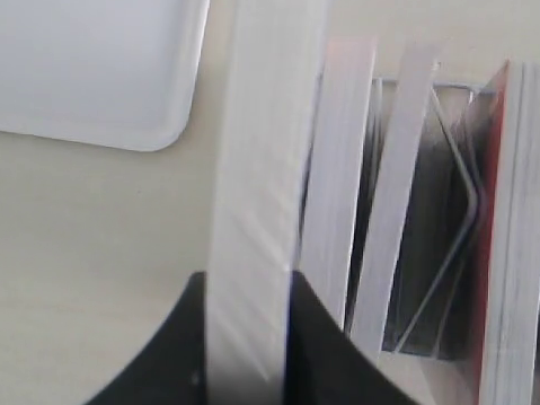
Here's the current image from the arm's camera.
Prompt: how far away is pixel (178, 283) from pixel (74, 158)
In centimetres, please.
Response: Pixel (74, 158) and pixel (178, 283) sit about 12.5 centimeters from each other.

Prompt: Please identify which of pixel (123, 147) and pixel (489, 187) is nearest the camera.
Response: Of pixel (123, 147) and pixel (489, 187), nearest the camera position is pixel (489, 187).

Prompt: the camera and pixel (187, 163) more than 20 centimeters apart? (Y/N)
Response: Y

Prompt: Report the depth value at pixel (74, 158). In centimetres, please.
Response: Pixel (74, 158) is at a depth of 42.3 centimeters.

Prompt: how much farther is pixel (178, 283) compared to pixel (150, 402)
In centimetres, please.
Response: From the viewpoint, pixel (178, 283) is farther than pixel (150, 402) by approximately 34.0 centimeters.

